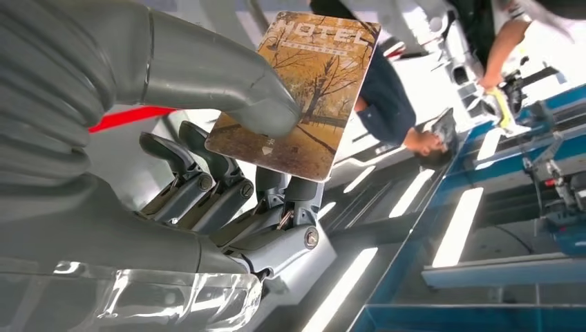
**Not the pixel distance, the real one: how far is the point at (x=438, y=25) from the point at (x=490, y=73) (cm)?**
32.8 centimeters

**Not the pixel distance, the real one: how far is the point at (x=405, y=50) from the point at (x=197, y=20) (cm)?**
213.1 centimeters

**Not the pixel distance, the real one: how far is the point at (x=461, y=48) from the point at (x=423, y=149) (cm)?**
74.0 centimeters

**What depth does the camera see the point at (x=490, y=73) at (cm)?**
133.7 centimeters

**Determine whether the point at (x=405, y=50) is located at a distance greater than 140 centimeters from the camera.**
yep

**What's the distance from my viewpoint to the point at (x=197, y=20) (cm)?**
135.9 centimeters

